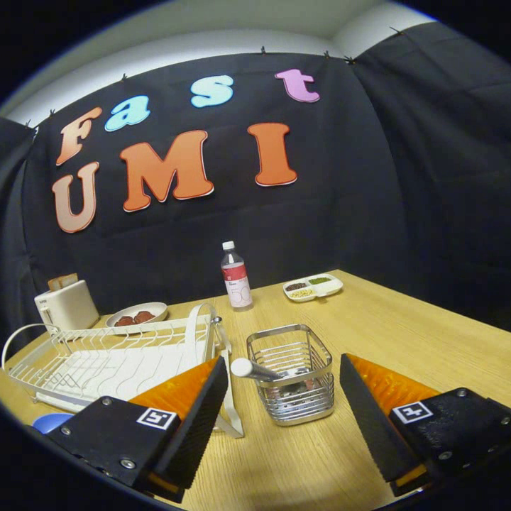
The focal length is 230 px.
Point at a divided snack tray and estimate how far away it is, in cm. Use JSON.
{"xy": [313, 287], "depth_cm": 59.3}
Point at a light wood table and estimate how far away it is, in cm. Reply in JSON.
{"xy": [385, 333], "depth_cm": 33.4}
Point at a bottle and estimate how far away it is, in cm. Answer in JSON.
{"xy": [235, 277], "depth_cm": 54.4}
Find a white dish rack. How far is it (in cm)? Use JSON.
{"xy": [116, 358], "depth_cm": 34.4}
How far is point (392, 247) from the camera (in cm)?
88.3
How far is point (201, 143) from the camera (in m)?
0.704
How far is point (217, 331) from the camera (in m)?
0.370
